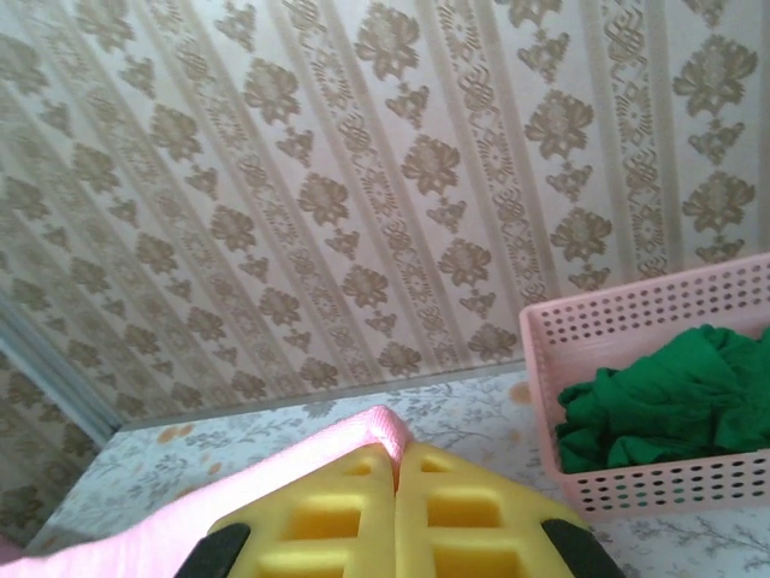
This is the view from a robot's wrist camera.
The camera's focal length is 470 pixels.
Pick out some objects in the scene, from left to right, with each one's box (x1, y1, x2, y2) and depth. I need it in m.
pink plastic basket: [521, 253, 770, 521]; 0.610 m
green cloth: [556, 325, 770, 473]; 0.414 m

